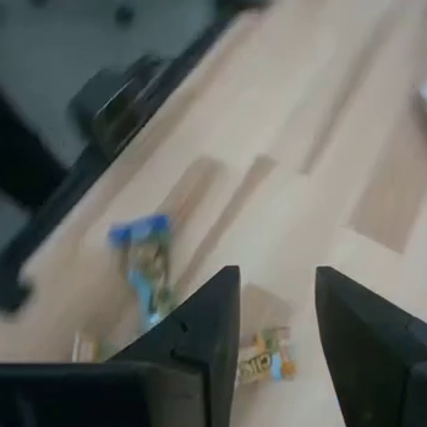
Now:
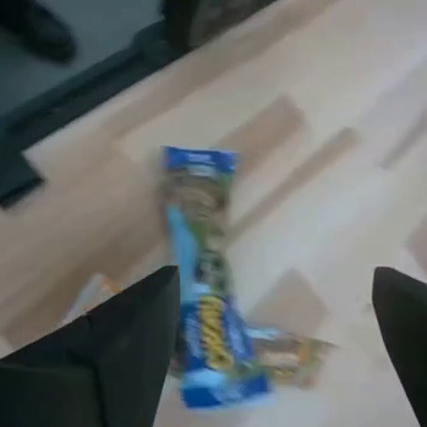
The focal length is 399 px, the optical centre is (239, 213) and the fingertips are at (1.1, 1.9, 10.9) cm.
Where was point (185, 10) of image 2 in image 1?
[91, 133]
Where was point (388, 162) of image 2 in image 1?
[307, 166]
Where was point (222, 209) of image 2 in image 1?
[162, 256]
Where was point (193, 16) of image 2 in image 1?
[98, 135]
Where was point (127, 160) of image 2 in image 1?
[92, 249]
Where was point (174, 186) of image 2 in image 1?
[128, 254]
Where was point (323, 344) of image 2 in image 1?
[280, 330]
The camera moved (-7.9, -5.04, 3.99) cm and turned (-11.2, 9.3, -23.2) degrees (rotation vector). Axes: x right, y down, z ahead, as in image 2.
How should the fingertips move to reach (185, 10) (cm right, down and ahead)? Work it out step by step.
Same point in image 1: (91, 133)
Lens distortion: small
Without the rotation = (91, 133) rotated by (11.2, -9.3, 23.2) degrees = (67, -36)
Parallax in x = 67 - 185 = -118 px
Pixels from centre = 67 - 239 = -172 px
Depth = (focal length × move right - pixels from centre × move ahead) / parallax = (399 × (-7.9) - (-172) × 3.99) / (-118) = (-3152.1 - (-686.28)) / (-118) = -2465.82 / (-118) = 20.9 cm
Right of the camera = (x - centre x) × depth / focal length = (185 - 239) × 20.9 / 399 = -2.8 cm
Down from the camera = (y - centre y) × depth / focal length = (10 - 213) × 20.9 / 399 = -10.6 cm
From the fingertips = (right, down, depth) - fingertips = (-2.8, -10.6, 20.9) - (1.1, 1.9, 10.9) = (-3.9, -12.5, 10.0) cm
Would the fingertips close on that exact spot? no
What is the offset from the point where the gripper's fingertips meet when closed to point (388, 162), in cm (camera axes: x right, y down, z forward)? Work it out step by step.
Same point in image 1: (307, 166)
Lens distortion: small
Without the rotation = (307, 166) rotated by (11.2, -9.3, 23.2) degrees = (273, 106)
Parallax in x = 273 - 388 = -115 px
Pixels from centre = 273 - 239 = 34 px
Depth = (focal length × move right - pixels from centre × move ahead) / parallax = (399 × (-7.9) - 34 × 3.99) / (-115) = (-3152.1 - 135.66) / (-115) = -3287.76 / (-115) = 28.6 cm
Right of the camera = (x - centre x) × depth / focal length = (388 - 239) × 28.6 / 399 = 10.7 cm
Down from the camera = (y - centre y) × depth / focal length = (162 - 213) × 28.6 / 399 = -3.7 cm
From the fingertips = (right, down, depth) - fingertips = (10.7, -3.7, 28.6) - (1.1, 1.9, 10.9) = (9.6, -5.6, 17.7) cm
Would the fingertips close on that exact spot? no
